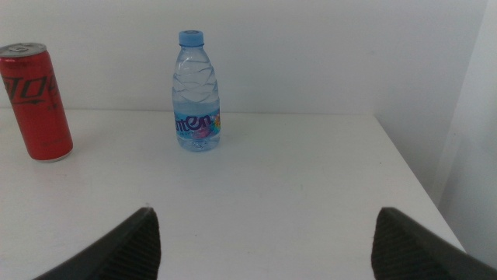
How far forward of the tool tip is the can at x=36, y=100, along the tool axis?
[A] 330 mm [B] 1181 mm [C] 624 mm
[A]
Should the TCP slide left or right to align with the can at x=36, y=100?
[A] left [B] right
[A]
